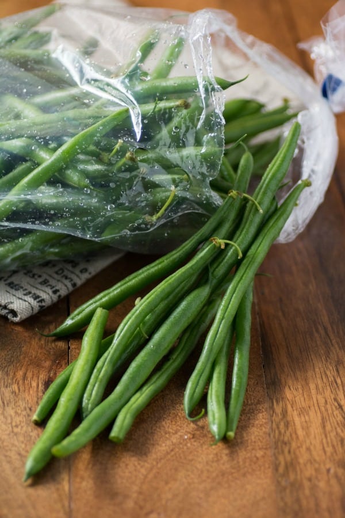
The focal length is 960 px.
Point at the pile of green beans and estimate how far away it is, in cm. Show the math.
Position in the image: (173, 323)
Opposite edges: (27, 479), (297, 125)
Size in pixels = sqrt((297 - 27)^2 + (479 - 125)^2) = 445 px
Physical size: about 20.0 cm
Depth = focal length * physical size / size in pixels = 960 * 20.0 / 445 = 43.1 cm
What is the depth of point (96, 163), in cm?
45.9
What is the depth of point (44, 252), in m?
0.478
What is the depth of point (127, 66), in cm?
48.6
